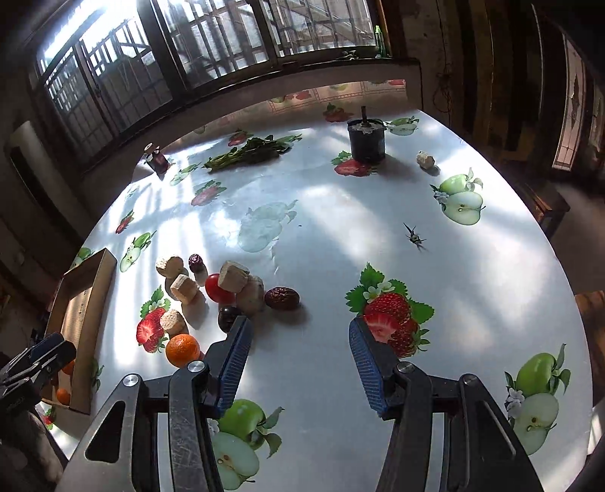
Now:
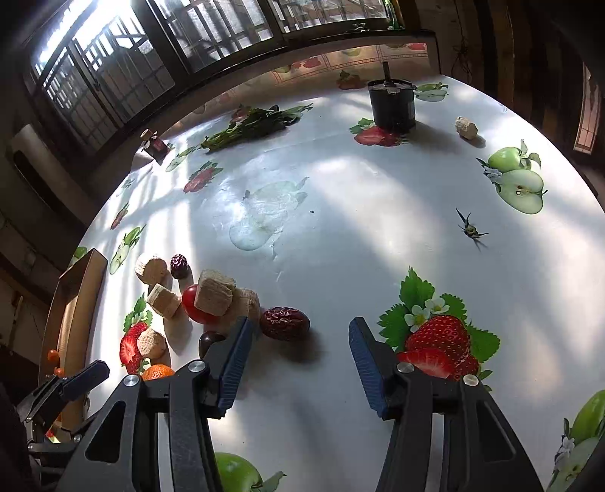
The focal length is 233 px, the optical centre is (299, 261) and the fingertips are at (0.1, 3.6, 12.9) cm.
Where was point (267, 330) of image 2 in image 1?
[269, 302]
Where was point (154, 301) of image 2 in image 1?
[179, 286]
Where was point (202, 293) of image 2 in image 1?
[227, 275]
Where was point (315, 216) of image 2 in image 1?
[303, 229]
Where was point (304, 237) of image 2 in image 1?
[295, 244]
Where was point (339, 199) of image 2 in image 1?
[321, 217]
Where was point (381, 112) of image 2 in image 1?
[357, 147]
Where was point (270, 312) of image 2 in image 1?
[272, 289]
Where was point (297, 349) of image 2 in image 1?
[291, 315]
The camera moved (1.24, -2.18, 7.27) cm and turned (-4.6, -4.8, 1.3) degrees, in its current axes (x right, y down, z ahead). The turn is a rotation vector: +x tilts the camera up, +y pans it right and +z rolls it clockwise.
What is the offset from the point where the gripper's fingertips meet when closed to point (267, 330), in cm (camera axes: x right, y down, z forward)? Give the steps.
Match in image 1: (269, 302)
Lens distortion: small
With the camera's turn undone = (269, 302) rotated by (4.6, 4.8, -1.3) degrees = (290, 283)
Parallax in y = 283 - 330 = -47 px
Pixels from centre = 283 - 261 = 22 px
Depth = (focal length × move down - pixels from centre × move ahead) / parallax = (233 × (-2.18) - 22 × 7.27) / (-47) = (-507.94 - 159.94) / (-47) = -667.88 / (-47) = 14.2 cm
Right of the camera ≈ -2.0 cm
Down from the camera ≈ 4.4 cm
Offset = (right, down, depth) - fingertips = (-2.0, 4.4, 14.2) - (0.1, 3.6, 12.9) = (-2.1, 0.8, 1.3) cm
Between the fingers? maybe
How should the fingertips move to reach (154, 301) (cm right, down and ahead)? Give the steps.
Match in image 1: (179, 286)
Lens distortion: too large to triangulate
Estimated depth ≈ 16.5 cm
Right of the camera ≈ -12.1 cm
Down from the camera ≈ 3.3 cm
Offset = (right, down, depth) - fingertips = (-12.1, 3.3, 16.5) - (0.1, 3.6, 12.9) = (-12.2, -0.3, 3.6) cm
Between the fingers? no
